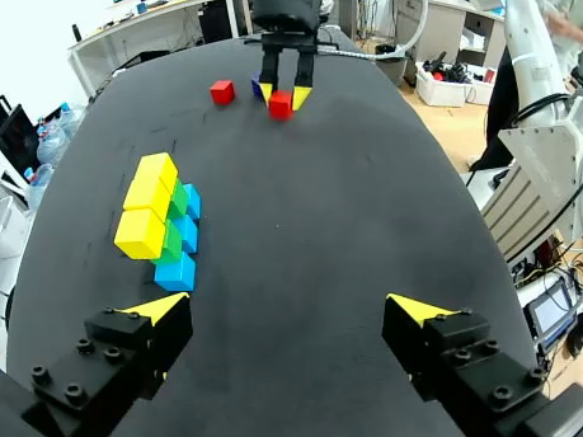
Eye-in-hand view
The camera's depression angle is 57°.
